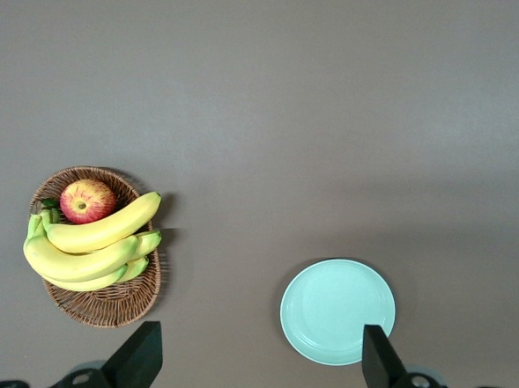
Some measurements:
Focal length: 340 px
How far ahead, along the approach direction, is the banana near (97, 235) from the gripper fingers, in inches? 13.5 inches.
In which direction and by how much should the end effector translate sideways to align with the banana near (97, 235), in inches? Left: 10.6 inches.
